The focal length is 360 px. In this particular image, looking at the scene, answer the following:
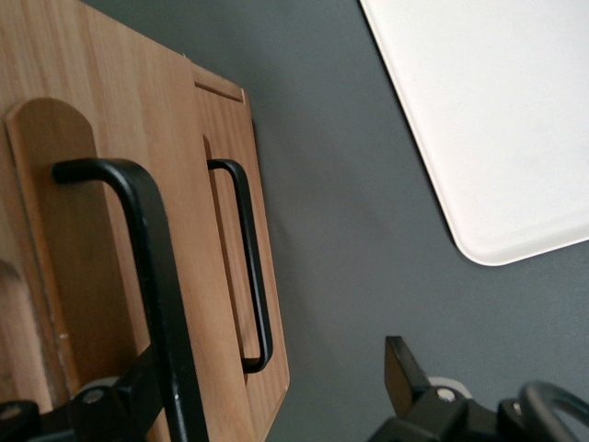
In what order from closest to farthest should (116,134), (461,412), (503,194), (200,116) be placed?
1. (461,412)
2. (116,134)
3. (200,116)
4. (503,194)

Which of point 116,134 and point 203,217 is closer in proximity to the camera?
point 116,134

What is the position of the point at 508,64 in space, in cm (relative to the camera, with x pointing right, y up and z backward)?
(18.7, 13.9, -31.3)

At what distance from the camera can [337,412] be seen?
41.8 cm

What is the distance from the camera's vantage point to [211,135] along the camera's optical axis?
0.928 feet

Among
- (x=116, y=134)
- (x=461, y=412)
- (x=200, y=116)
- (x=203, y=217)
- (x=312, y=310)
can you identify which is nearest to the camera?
(x=461, y=412)

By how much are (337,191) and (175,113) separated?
21.0cm

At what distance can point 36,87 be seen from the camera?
11.9 cm

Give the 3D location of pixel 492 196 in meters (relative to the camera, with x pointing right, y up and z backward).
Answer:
(0.183, 0.023, -0.333)

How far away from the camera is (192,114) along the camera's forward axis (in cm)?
21.5

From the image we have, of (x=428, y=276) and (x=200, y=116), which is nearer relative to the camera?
(x=200, y=116)

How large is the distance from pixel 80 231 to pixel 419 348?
1.159 ft

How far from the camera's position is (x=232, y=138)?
0.325 m

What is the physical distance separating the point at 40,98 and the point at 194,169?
0.095 metres

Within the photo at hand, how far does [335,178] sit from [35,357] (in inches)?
11.89

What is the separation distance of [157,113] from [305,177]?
21.5 centimetres

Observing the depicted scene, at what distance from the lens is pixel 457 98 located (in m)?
0.327

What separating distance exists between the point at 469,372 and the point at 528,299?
3.83 inches

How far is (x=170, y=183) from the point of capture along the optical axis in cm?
18.2

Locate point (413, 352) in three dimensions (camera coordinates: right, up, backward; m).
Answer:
(0.124, -0.141, -0.381)

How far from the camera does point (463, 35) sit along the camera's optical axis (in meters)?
0.318

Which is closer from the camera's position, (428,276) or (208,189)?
(208,189)

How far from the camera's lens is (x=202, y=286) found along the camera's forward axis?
197 mm
